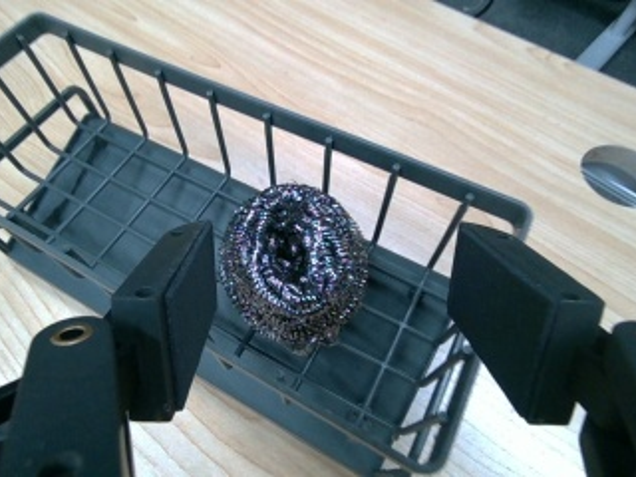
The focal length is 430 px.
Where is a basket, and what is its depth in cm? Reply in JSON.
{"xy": [110, 150], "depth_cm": 24.4}
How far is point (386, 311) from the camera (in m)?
0.203
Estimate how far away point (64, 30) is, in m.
0.197
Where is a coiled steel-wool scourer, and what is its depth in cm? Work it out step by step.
Pixel: (293, 253)
Edges: (231, 222), (359, 307)
Apparent size = sqrt((359 - 231)^2 + (307 - 222)^2) = 154 px
Physical size: about 5.1 cm
Depth = focal length * physical size / apparent size = 430 * 5.1 / 154 = 14.2 cm
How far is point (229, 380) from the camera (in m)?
0.203
